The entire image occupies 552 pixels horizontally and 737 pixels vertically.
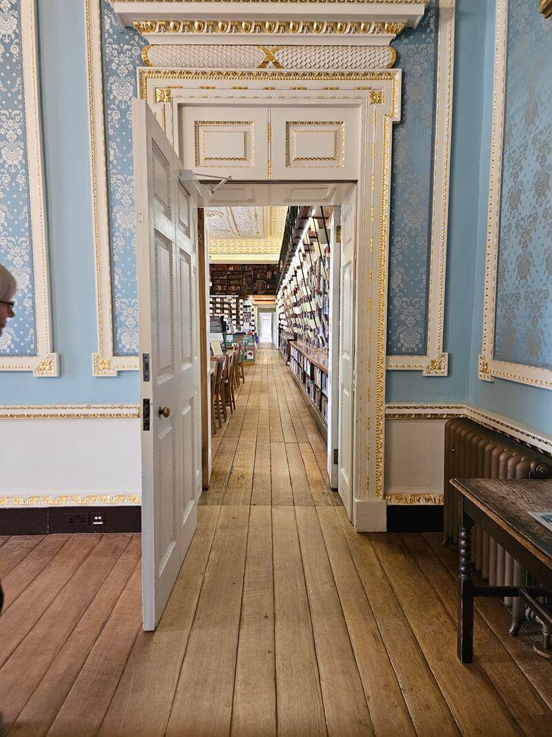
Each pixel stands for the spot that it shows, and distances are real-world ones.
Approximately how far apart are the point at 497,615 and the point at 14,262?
11.8ft

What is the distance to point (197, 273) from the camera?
317cm

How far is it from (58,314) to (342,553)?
2.50m

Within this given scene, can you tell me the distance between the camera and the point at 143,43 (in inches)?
112

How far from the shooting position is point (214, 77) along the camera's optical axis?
9.31 ft

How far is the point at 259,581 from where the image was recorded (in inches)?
99.7

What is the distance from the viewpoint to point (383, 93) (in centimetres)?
286

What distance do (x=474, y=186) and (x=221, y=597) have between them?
3.01 metres

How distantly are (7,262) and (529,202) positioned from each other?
325cm

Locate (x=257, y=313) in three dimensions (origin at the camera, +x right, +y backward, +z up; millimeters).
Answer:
(-1164, -28078, 3469)

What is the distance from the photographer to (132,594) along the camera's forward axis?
2402mm

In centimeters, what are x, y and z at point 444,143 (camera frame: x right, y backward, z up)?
(112, -294, 150)

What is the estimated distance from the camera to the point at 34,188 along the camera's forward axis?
295 centimetres

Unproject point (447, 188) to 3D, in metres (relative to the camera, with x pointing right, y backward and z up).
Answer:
(1.15, -2.96, 1.21)

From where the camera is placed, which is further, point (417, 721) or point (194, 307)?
point (194, 307)

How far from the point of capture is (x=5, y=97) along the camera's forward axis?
2.89 m

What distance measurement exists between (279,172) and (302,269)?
18.2ft

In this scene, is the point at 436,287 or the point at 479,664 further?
the point at 436,287

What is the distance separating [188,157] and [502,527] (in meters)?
2.74

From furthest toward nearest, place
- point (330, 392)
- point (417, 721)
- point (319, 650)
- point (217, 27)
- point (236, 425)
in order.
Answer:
point (236, 425)
point (330, 392)
point (217, 27)
point (319, 650)
point (417, 721)

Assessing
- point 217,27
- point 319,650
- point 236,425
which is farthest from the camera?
point 236,425

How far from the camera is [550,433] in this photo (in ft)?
7.21
